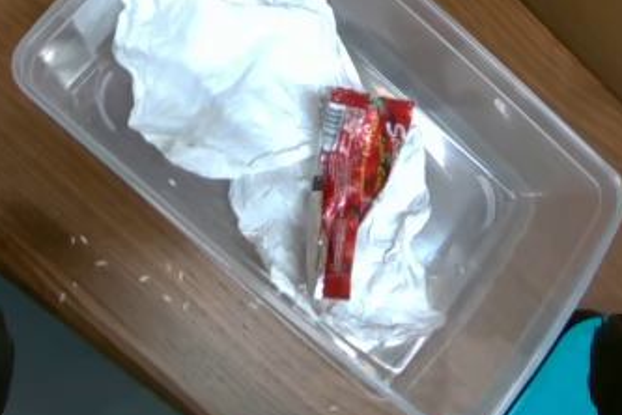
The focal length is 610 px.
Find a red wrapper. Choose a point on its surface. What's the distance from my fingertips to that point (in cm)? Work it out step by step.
Where the fingertips would meet: at (298, 338), depth ≈ 9.5 cm
Red wrapper: at (367, 120), depth ≈ 40.3 cm
Ahead = object depth - fingertip depth = 40.3 - 9.5 = 30.8 cm
Right of the fingertips ≈ 4.2 cm
Down from the fingertips ≈ -3.6 cm
Distance = √(ahead² + right² + down²) = √(30.8² + 4.2² + (-3.6)²) = 31.3 cm
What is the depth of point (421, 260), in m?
0.431
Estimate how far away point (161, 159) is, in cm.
40.0
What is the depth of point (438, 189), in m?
0.444
